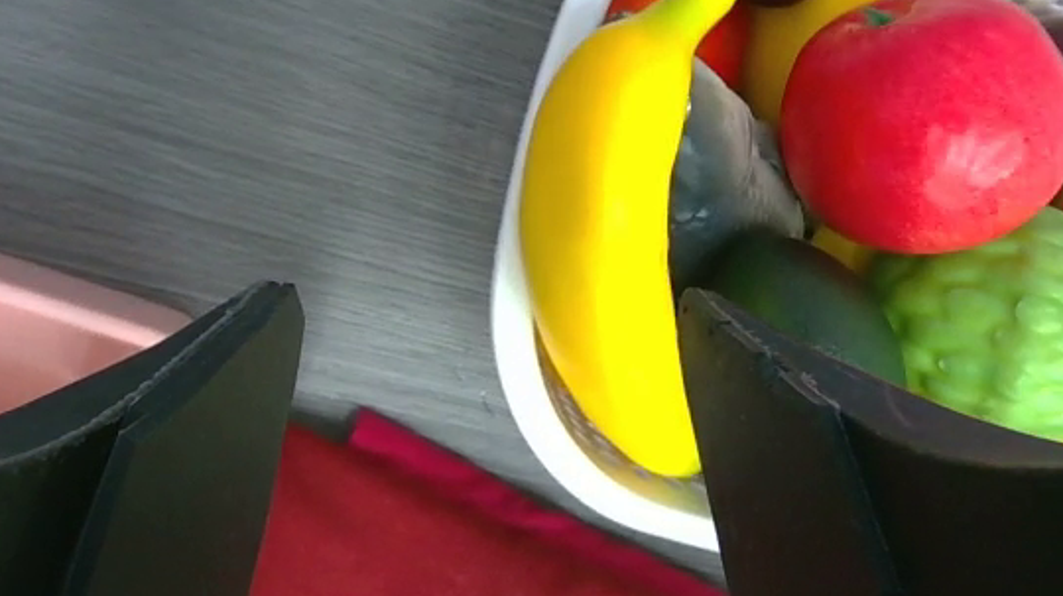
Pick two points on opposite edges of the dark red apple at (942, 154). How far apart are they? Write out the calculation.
True size ≈ 7.6 cm
Edges: (881, 1), (977, 242)
Size in pixels = √((977 - 881)² + (242 - 1)²) = 259 px
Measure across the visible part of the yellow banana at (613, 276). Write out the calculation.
True size ≈ 11.3 cm
Edges: (600, 430), (636, 14)
Size in pixels = √((636 - 600)² + (430 - 14)²) = 418 px
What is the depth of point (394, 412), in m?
0.295
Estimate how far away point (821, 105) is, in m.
0.225
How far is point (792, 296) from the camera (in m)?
0.215
